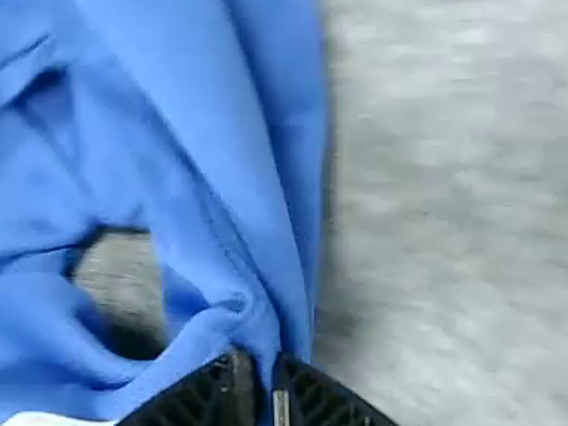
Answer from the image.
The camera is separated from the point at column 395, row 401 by 0.182 m.
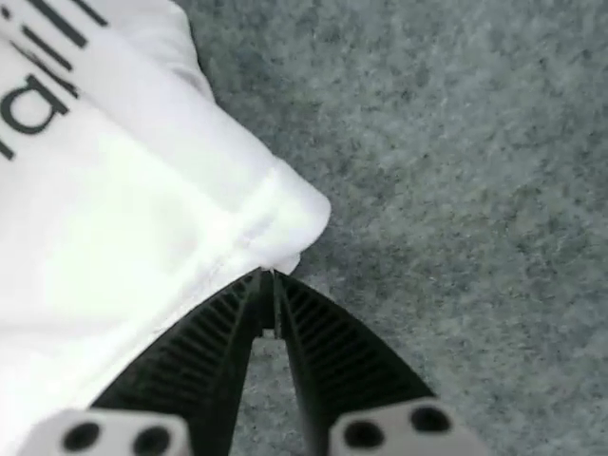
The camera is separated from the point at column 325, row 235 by 0.141 m.
